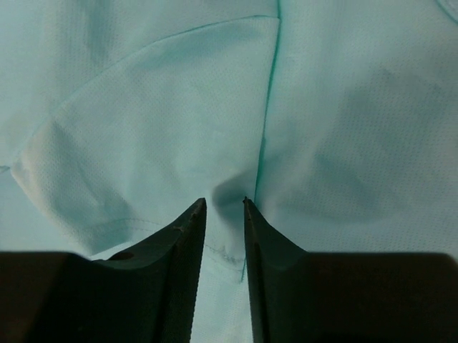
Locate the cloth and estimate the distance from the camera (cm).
(143, 128), 15.9 centimetres
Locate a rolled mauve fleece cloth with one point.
I don't see the rolled mauve fleece cloth anywhere in the frame.
